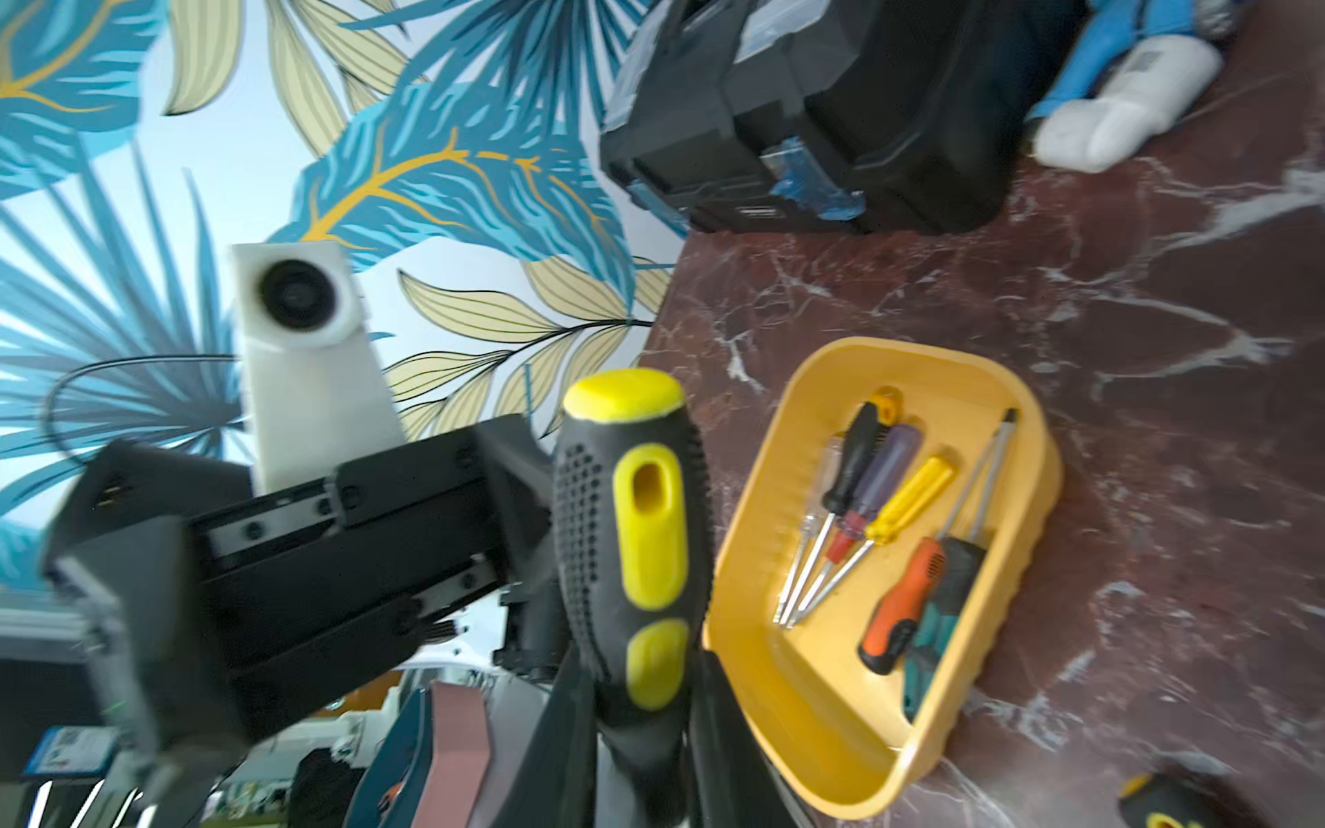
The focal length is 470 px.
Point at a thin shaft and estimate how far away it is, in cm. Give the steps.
Pixel: (821, 539)
Edge pixels: (783, 623), (832, 515)
Span in pixels = sqrt((832 - 783)^2 + (623 - 515)^2) = 119 px
Actual span ≈ 8.9 cm
Depth = focal length * actual span / span in pixels = 470 * 8.9 / 119 = 35.2 cm
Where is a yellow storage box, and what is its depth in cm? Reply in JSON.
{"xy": [835, 734], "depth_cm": 30.2}
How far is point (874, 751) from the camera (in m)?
0.286
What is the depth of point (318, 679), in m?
0.144
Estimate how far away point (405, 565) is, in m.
0.169
